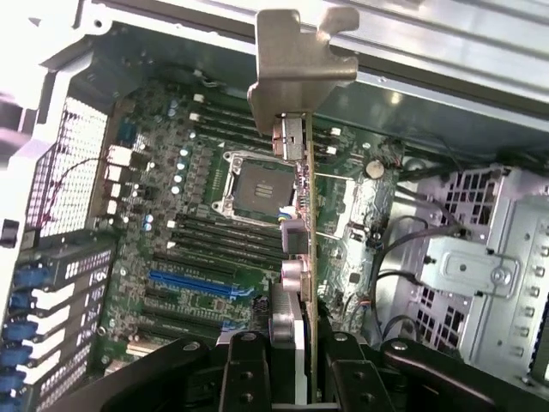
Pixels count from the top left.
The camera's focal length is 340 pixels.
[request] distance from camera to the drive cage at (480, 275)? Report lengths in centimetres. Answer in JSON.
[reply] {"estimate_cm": 29.9}
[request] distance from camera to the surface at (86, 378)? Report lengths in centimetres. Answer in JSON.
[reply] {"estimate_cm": 35.5}
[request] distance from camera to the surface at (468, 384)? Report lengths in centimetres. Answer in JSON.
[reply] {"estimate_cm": 8.2}
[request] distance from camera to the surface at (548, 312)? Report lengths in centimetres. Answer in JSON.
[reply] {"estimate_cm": 30.3}
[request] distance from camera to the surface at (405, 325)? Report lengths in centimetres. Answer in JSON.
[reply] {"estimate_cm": 38.6}
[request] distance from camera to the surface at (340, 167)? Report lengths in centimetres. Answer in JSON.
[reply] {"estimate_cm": 36.9}
